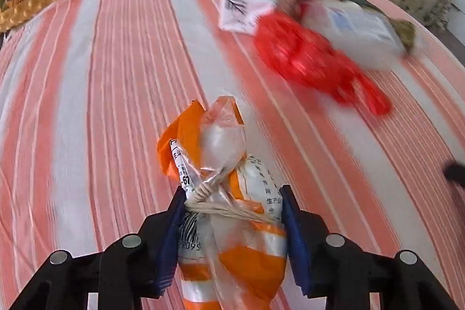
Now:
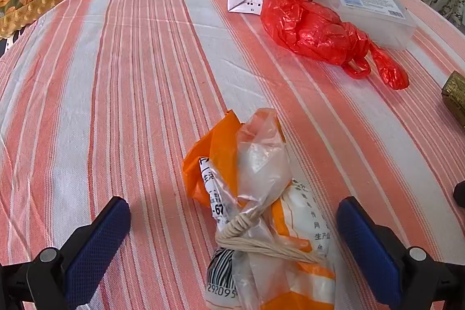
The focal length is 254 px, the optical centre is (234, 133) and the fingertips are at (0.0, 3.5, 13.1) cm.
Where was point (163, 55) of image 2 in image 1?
[156, 78]
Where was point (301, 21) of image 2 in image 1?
[295, 50]
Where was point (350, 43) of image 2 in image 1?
[340, 73]
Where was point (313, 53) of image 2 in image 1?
[304, 81]
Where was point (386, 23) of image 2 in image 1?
[375, 48]
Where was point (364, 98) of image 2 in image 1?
[349, 126]
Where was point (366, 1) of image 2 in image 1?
[357, 25]
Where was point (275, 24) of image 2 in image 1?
[268, 51]
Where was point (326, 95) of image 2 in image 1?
[314, 124]
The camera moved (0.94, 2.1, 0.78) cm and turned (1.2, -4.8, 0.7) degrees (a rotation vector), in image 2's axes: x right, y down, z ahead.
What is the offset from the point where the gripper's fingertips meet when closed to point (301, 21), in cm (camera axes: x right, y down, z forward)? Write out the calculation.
Match in image 1: (295, 50)
Lens distortion: too large to triangulate
Estimated depth ≈ 15.7 cm
Right of the camera ≈ 4.6 cm
Down from the camera ≈ -7.6 cm
From the fingertips = (right, down, depth) - fingertips = (4.6, -7.6, 15.7) - (0.0, 3.5, 13.1) = (4.6, -11.1, 2.6) cm
Would closing now pinch that exact spot? no
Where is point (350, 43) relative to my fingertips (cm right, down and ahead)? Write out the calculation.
Match in image 1: (340, 73)
Lens distortion: too large to triangulate
Estimated depth ≈ 14.9 cm
Right of the camera ≈ 7.8 cm
Down from the camera ≈ -6.0 cm
From the fingertips = (right, down, depth) - fingertips = (7.8, -6.0, 14.9) - (0.0, 3.5, 13.1) = (7.8, -9.5, 1.8) cm
Would closing now pinch that exact spot? no
